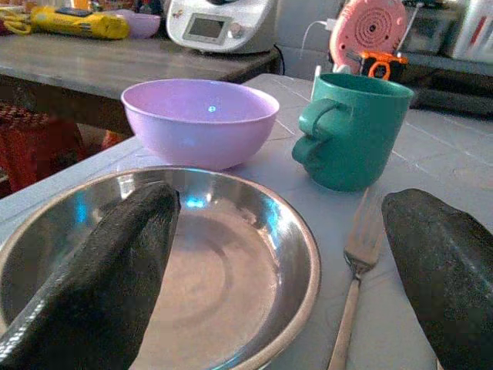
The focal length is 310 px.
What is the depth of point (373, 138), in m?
0.249
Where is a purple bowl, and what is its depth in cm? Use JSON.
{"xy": [218, 132], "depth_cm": 22.9}
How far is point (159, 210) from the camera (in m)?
0.082
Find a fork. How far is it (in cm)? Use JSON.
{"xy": [363, 244], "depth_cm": 22.3}
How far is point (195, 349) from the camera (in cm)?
14.7
